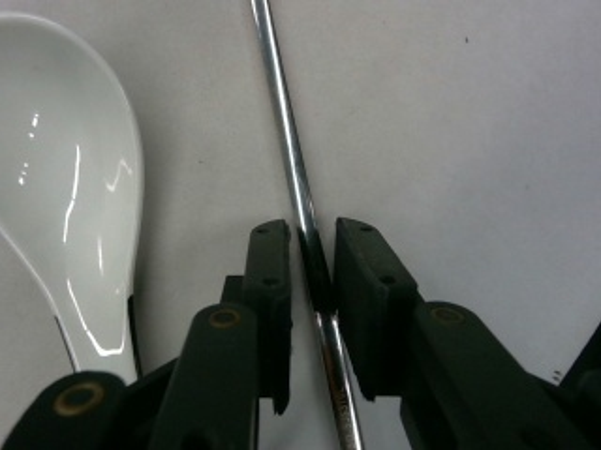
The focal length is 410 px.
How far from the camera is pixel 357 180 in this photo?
0.372 ft

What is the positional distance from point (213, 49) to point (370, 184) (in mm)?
57

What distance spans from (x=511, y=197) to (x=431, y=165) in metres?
0.025

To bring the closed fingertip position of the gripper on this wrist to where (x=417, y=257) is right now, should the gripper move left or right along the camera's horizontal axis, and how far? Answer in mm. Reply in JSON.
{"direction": "right", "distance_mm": 29}

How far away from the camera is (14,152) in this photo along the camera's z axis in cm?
9.6

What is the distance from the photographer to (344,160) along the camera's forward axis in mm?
113

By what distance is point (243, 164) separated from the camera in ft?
0.363

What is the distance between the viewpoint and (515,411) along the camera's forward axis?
51mm

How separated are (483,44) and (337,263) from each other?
7.8 centimetres

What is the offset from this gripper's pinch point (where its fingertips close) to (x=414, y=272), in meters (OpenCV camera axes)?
(0.028, 0.006, 0.001)

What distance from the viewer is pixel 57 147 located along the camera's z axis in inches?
3.99

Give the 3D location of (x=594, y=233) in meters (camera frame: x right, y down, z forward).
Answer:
(0.084, 0.002, 0.120)

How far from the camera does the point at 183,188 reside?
0.109 m

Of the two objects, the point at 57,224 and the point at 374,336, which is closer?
the point at 374,336

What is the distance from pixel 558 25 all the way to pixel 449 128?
0.044 metres

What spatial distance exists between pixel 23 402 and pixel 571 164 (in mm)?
166

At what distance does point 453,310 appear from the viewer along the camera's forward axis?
2.84 inches

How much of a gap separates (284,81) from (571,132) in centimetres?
8.3

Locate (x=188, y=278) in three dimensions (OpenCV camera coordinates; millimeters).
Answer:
(-30, 14, 109)

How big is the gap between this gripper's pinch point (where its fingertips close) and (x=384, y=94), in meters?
0.048

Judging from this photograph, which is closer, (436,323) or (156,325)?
(436,323)

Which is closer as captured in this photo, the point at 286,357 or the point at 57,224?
the point at 286,357

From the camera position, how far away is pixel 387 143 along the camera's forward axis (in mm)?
114

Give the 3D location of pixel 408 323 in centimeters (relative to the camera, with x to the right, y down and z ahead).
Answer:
(1.9, 1.7, 7.2)

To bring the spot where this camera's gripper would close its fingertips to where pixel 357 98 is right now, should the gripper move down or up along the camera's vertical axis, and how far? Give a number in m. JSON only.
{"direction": "up", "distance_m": 0.043}
